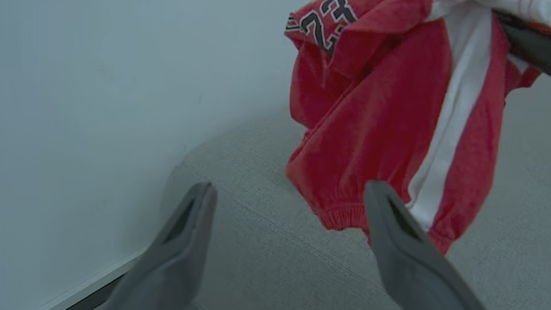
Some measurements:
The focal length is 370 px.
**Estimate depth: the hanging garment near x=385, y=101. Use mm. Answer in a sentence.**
The range from the camera to the hanging garment near x=385, y=101 is 192 millimetres.

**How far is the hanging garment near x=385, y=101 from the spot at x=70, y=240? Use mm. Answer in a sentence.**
The segment joining the hanging garment near x=385, y=101 and the spot at x=70, y=240 has a length of 623 millimetres.

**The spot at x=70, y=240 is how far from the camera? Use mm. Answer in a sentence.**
The spot at x=70, y=240 lies at roughly 627 millimetres from the camera.

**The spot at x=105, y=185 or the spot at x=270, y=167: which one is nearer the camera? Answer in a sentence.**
Comparing the spot at x=105, y=185 with the spot at x=270, y=167, the nearer to the camera is the spot at x=270, y=167.

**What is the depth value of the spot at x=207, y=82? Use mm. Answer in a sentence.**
Measured from the camera, the spot at x=207, y=82 is 731 millimetres away.

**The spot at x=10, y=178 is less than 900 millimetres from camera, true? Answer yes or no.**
Yes.

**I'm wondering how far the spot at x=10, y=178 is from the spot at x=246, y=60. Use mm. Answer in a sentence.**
In the real scene, the spot at x=246, y=60 and the spot at x=10, y=178 are separated by 474 millimetres, point to point.

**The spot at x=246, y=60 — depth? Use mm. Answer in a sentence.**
The depth of the spot at x=246, y=60 is 779 millimetres.

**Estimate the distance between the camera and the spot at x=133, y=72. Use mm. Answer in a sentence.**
From the lens, the spot at x=133, y=72 is about 607 millimetres away.

